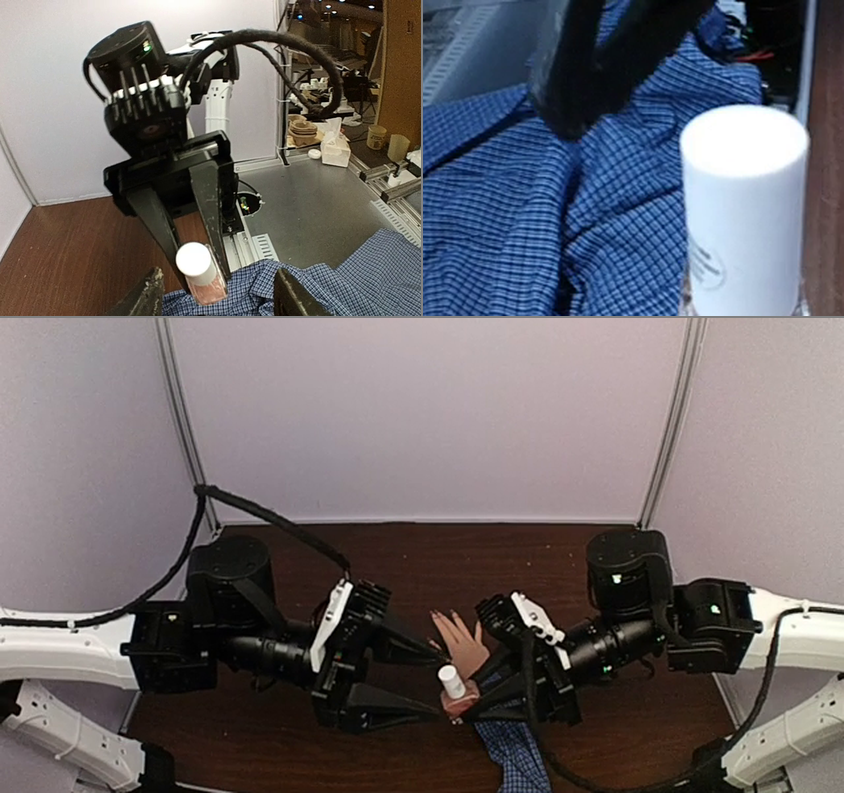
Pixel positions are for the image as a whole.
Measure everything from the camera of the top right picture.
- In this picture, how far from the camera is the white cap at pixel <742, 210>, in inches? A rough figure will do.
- 2 in.
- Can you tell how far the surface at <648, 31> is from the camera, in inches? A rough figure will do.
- 4 in.
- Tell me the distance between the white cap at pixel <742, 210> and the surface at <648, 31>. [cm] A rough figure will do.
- 7 cm.
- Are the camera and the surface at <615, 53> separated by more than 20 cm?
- Nope.
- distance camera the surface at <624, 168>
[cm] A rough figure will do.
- 43 cm.
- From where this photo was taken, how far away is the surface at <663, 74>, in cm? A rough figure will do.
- 48 cm.
